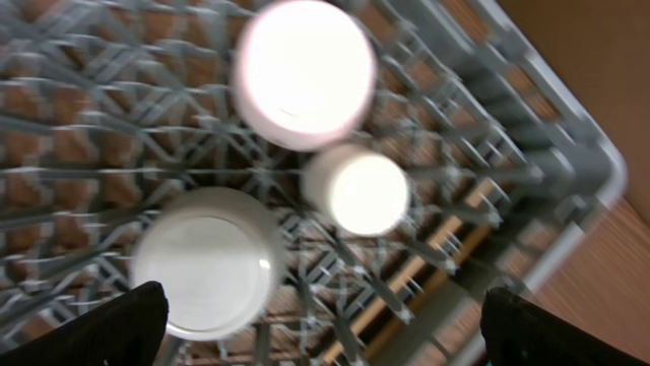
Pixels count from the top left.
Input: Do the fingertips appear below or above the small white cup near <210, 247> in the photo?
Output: below
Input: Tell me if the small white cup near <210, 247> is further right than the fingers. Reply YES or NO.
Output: NO
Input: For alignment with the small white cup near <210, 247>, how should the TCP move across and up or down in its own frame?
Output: left by 7.9 cm and down by 6.8 cm
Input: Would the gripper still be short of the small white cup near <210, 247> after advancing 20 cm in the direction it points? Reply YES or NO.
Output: NO
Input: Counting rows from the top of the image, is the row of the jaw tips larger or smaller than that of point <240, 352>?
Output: smaller
